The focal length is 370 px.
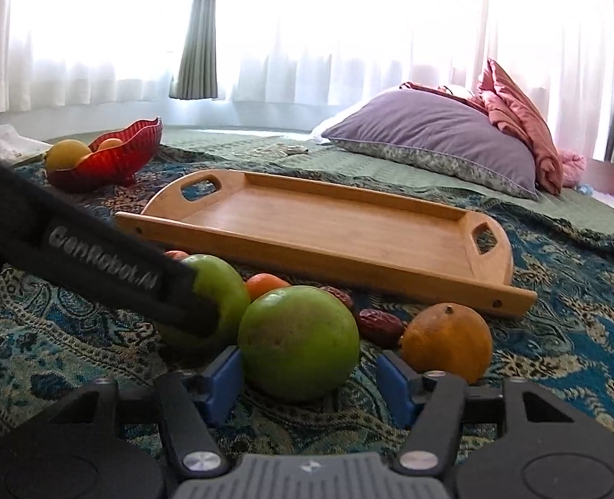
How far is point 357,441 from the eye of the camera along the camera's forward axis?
14.6 centimetres

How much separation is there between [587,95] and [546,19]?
0.413 m

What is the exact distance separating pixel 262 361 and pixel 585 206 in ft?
3.691

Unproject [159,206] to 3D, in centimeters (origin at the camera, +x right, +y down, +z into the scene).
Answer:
(-15.0, -4.5, 35.7)

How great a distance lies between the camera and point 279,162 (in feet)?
2.591

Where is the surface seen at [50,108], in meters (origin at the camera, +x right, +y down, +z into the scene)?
(-0.945, -0.531, 1.060)

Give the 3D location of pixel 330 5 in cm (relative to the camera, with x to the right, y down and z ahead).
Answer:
(11.0, -120.7, 154.7)

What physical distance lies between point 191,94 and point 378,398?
1852 mm

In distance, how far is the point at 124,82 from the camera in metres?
1.378

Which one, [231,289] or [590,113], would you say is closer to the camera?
[231,289]

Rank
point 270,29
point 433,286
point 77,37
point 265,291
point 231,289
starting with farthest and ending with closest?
point 270,29, point 77,37, point 433,286, point 265,291, point 231,289

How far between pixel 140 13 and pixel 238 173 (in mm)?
1441

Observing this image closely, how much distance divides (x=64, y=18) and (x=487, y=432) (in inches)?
62.63

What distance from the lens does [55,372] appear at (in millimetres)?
157

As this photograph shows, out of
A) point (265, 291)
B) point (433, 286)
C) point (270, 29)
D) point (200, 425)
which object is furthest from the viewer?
point (270, 29)

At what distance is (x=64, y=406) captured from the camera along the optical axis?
0.221 ft

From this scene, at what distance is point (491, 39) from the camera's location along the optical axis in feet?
4.484

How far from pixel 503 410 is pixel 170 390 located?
8.0cm

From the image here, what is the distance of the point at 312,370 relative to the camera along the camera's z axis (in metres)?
0.149

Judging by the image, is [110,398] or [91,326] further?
[91,326]

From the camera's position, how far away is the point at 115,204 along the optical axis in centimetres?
44.1

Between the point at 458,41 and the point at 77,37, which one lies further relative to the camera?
the point at 458,41

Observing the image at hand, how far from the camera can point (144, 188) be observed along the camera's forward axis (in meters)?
0.515
